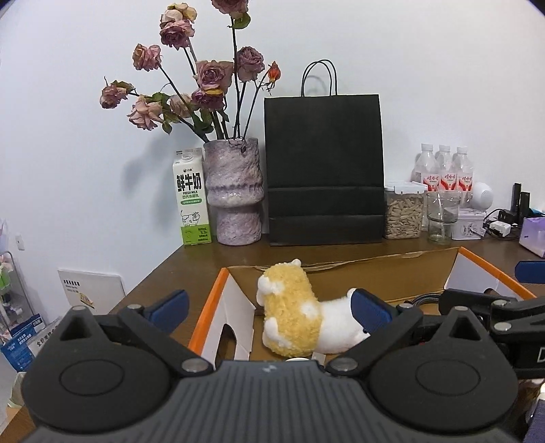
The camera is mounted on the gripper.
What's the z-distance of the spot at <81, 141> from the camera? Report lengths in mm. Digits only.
676
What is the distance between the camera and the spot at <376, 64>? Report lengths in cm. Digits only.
52.5
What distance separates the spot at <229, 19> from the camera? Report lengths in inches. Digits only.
20.7
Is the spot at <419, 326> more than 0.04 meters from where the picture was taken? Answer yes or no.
yes
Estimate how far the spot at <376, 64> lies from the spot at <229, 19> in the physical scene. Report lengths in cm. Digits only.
42.3
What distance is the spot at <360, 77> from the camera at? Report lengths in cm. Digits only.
54.3
